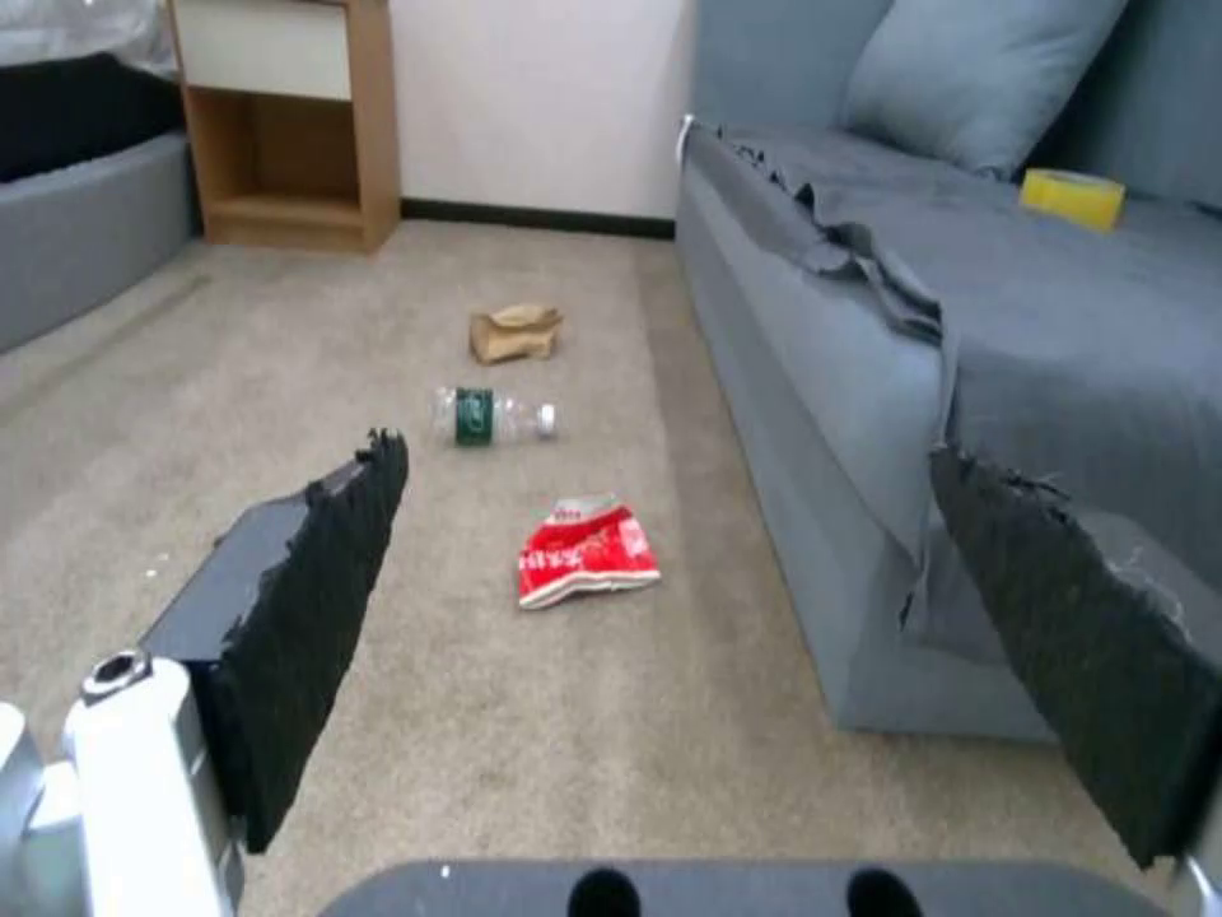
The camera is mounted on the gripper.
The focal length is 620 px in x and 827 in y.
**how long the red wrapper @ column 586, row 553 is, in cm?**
15.7cm

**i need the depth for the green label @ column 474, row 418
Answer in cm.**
90.5cm

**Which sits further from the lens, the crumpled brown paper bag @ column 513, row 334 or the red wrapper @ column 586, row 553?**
The crumpled brown paper bag

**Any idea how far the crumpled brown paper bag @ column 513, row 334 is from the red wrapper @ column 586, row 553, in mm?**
535mm

